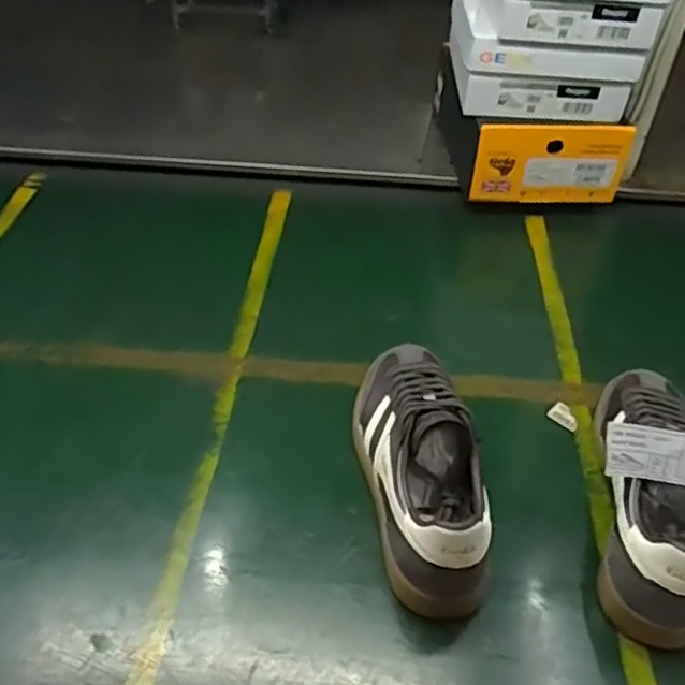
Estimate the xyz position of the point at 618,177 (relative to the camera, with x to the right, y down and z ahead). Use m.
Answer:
(0.368, -0.219, 0.916)

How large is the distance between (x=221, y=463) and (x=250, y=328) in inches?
7.13

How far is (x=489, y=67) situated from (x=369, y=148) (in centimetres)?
26.0

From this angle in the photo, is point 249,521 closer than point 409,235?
Yes

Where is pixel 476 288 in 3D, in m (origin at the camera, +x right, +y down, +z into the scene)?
(0.197, -0.080, 1.015)

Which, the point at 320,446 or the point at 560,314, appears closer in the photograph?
the point at 320,446

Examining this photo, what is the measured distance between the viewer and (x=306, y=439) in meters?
0.64

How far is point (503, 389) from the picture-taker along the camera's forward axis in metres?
0.70

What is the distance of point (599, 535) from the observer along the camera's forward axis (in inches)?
22.30

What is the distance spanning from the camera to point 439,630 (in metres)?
0.52

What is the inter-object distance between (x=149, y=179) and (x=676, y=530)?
783mm

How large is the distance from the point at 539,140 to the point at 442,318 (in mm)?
287

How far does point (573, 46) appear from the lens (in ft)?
2.67

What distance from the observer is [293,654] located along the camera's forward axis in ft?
1.61

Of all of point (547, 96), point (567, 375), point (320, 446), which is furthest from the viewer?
point (547, 96)

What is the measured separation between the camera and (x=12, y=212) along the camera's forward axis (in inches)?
36.50

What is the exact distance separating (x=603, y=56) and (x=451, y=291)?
363 mm

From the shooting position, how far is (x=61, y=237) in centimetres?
87.2

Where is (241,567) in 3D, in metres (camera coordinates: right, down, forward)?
(-0.079, 0.175, 0.536)

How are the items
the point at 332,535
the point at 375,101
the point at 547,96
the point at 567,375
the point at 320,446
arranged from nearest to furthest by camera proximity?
1. the point at 332,535
2. the point at 320,446
3. the point at 567,375
4. the point at 547,96
5. the point at 375,101

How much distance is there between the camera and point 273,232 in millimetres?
902

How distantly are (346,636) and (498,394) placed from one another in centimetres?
29.8

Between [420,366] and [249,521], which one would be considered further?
[420,366]
